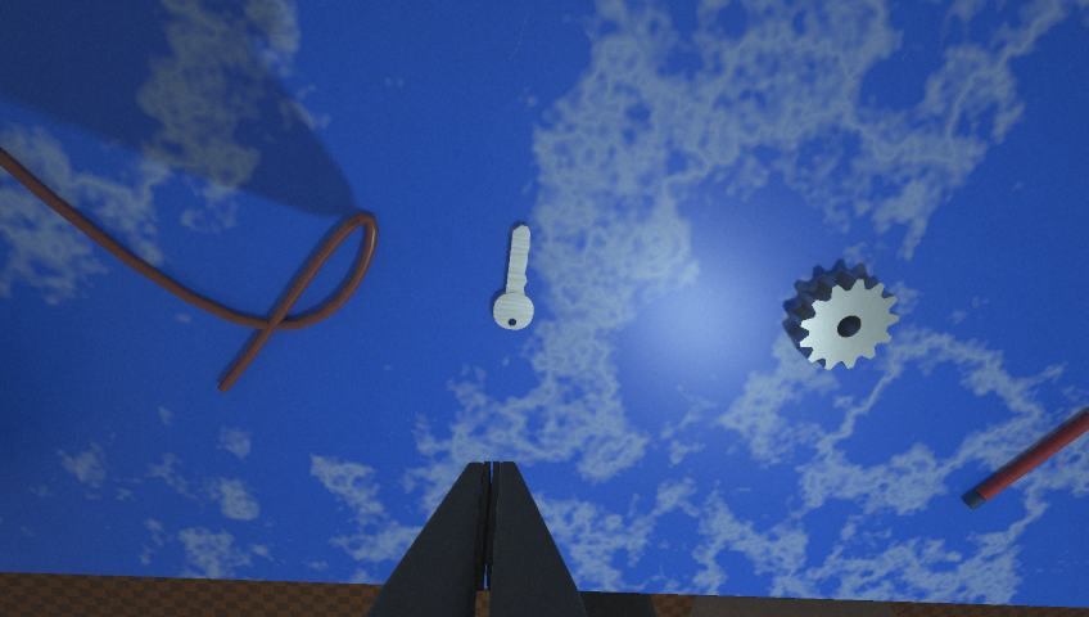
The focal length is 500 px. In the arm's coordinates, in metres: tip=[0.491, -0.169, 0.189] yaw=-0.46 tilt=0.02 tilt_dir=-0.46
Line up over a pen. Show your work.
Pen: at (1029, 462)
Where the gripper would land: (501, 322)
Error right in the image ≈ 0.296 m
Error up in the image ≈ -0.095 m
Image right, in the arm's axes = (cos(yaw), sin(yaw)) = (cos(-0.46), sin(-0.46)) = (0.896, -0.444)
Image up, in the arm's axes = (-sin(yaw), cos(yaw)) = (0.444, 0.896)
Move = error right * image right + error up * image up = 0.296 * (0.896, -0.444) + (-0.095) * (0.444, 0.896) = (0.223, -0.217) m
Goal = tip + move = (0.491, -0.169) + (0.223, -0.217) = (0.714, -0.386) m
Distance to move = sqrt(0.223^2 + (-0.217)^2) = 0.311 m
Lined up before moving (within 0.02 m)? 0.311 >= 0.02, so no
